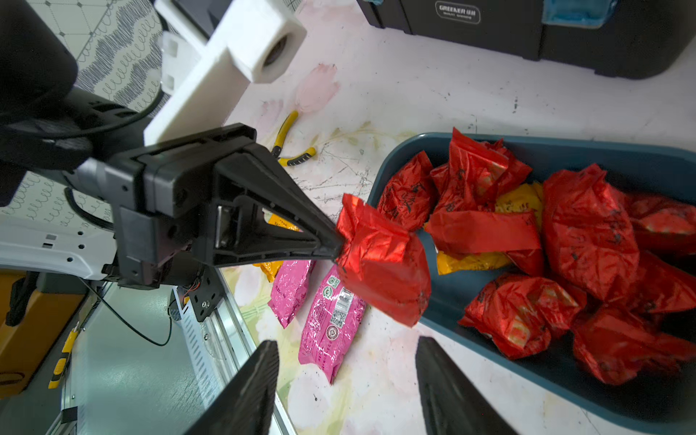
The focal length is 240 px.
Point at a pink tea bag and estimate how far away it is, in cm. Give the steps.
Position in the image: (337, 311)
Endpoints: (308, 313), (355, 334)
Apparent size = sqrt((355 - 308)^2 + (334 - 313)^2) = 51 px
Actual size: about 6.1 cm
Depth = focal length * actual size / apparent size = 240 * 6.1 / 51 = 28.7 cm
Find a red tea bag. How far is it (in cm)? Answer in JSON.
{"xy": [382, 261], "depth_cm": 12.9}
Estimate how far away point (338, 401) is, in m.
0.29
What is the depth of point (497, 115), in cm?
28.7
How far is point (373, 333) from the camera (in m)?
0.29
